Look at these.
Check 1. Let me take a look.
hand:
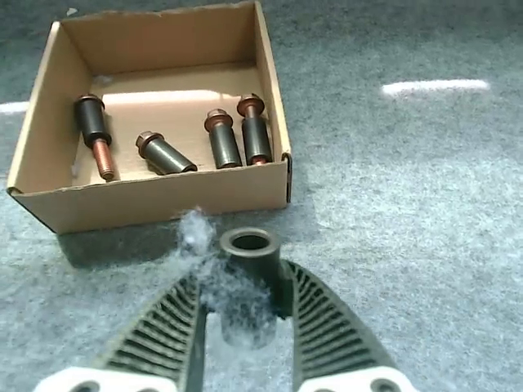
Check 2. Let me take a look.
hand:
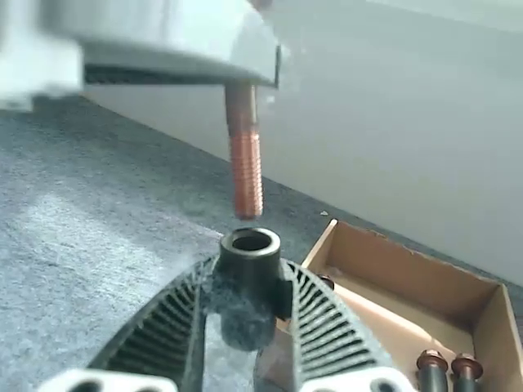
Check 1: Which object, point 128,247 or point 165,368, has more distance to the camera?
point 128,247
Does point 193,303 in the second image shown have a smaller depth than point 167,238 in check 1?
yes
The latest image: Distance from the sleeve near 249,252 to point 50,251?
10.6 inches
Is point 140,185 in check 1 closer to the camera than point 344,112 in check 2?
yes
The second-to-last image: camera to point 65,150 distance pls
9.9 inches
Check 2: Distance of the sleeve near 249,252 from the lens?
4.1 inches
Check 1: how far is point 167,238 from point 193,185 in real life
1.8 inches
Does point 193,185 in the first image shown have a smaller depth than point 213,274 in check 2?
no
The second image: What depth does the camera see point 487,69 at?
14.5 inches
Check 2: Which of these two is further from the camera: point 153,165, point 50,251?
point 153,165
